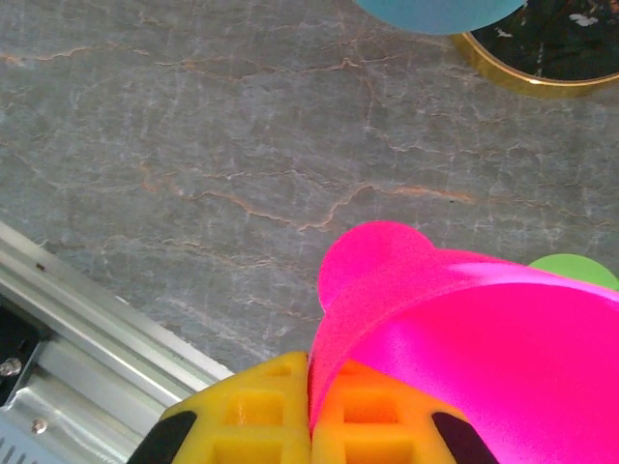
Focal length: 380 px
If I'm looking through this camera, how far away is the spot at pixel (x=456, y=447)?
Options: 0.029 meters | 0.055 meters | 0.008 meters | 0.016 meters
0.055 meters

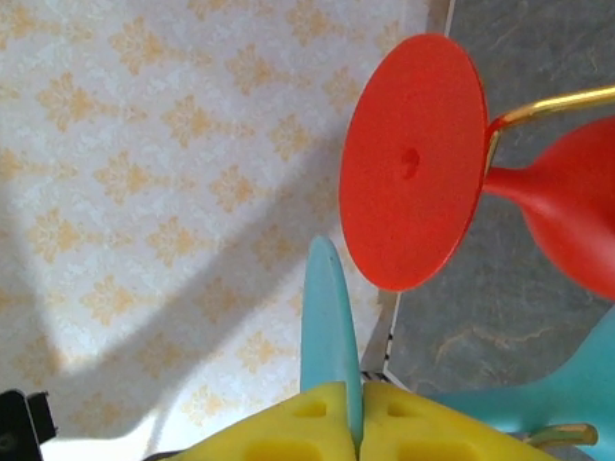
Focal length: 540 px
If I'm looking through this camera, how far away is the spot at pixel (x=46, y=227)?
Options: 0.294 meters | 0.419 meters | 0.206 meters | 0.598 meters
0.598 meters

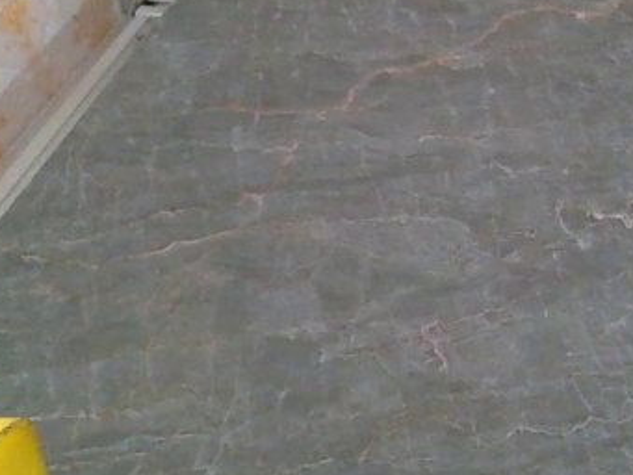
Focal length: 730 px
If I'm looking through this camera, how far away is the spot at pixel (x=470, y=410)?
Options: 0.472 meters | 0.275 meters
0.275 meters

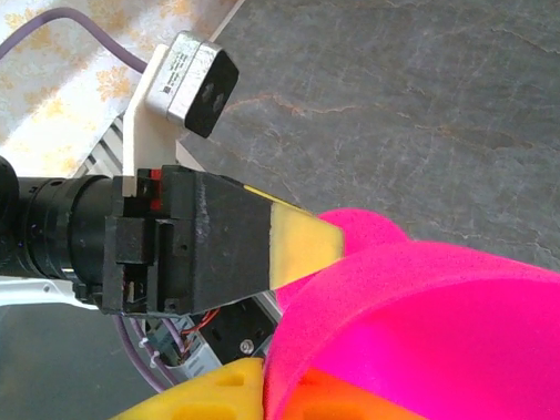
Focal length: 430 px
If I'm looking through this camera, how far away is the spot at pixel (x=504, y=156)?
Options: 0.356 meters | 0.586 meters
0.356 meters

